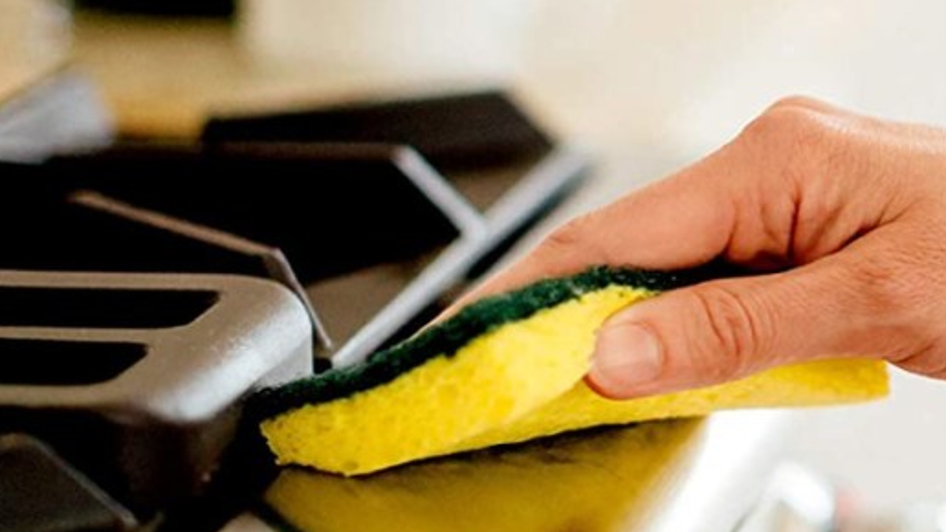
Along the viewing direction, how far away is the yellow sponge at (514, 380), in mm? 643 millimeters
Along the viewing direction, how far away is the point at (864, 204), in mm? 753 millimeters
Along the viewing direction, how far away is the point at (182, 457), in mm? 618 millimeters
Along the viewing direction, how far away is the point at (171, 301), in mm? 661 millimeters
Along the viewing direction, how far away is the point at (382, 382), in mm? 645 millimeters
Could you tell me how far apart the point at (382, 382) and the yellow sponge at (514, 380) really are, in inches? 1.1 inches
